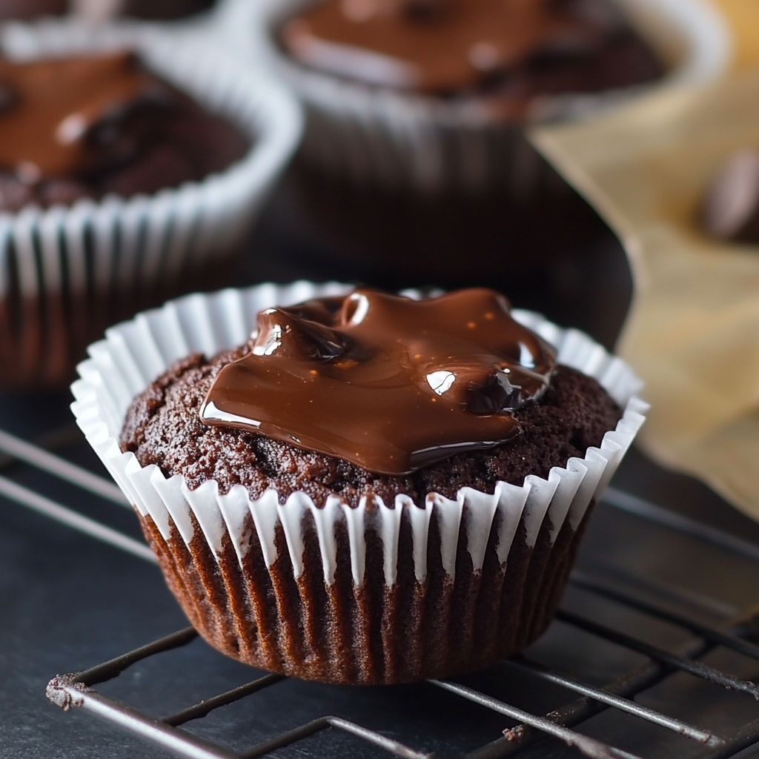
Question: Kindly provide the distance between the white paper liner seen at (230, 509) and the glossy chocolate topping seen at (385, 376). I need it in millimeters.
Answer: About 25 mm

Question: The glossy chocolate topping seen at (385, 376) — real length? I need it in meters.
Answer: About 0.041 m

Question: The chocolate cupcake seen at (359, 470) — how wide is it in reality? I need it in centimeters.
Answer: About 6.2 cm

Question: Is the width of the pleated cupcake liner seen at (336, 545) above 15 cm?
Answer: No

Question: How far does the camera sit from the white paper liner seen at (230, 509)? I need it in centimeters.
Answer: About 20.6 cm

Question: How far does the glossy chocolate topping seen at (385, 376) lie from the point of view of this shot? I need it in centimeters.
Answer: About 21.2 cm

